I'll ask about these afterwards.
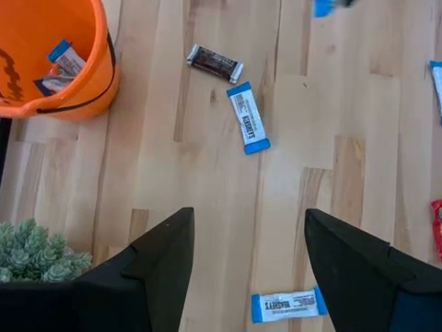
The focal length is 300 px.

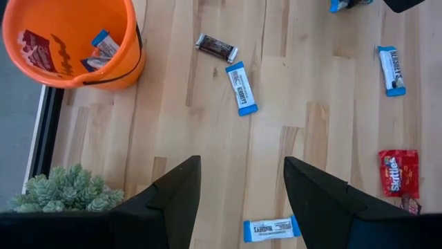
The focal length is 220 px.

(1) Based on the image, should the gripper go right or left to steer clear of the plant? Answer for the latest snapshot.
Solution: right
